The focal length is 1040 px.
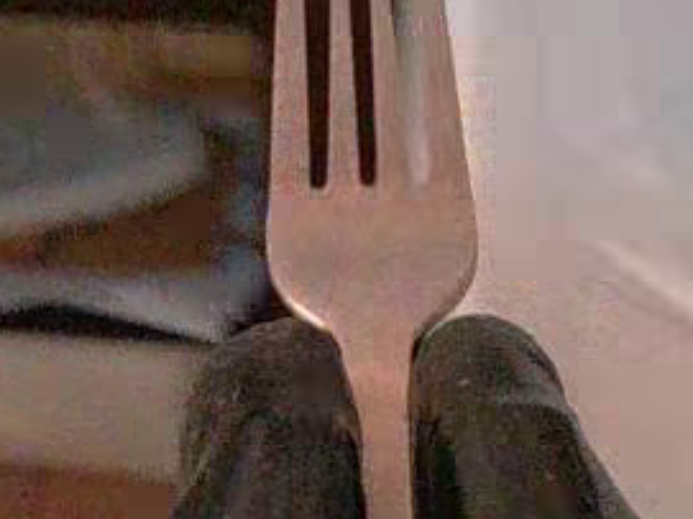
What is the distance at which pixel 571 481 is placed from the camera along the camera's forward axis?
69 millimetres

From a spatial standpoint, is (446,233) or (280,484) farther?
(446,233)

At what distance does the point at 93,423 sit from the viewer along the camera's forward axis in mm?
953

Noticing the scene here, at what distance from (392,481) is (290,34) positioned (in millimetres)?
67

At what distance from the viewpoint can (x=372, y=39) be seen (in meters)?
0.13

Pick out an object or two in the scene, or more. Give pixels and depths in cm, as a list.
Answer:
- silver metal fork [372,251]: 11.1 cm

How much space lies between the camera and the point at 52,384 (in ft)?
3.00

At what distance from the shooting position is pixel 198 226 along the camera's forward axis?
34.93 inches

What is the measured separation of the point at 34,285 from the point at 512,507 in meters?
0.83

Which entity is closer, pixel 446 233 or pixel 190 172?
pixel 446 233

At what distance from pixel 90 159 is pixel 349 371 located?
0.81 m

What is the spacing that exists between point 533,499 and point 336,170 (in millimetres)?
60

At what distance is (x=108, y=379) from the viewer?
90.0cm

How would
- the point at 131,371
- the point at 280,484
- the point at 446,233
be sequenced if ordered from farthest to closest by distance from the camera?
1. the point at 131,371
2. the point at 446,233
3. the point at 280,484

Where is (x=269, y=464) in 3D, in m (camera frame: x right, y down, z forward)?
(-0.005, 0.014, 0.069)

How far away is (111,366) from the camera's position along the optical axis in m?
0.89

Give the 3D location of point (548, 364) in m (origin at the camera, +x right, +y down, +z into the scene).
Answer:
(0.018, 0.009, 0.092)

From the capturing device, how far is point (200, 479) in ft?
0.24
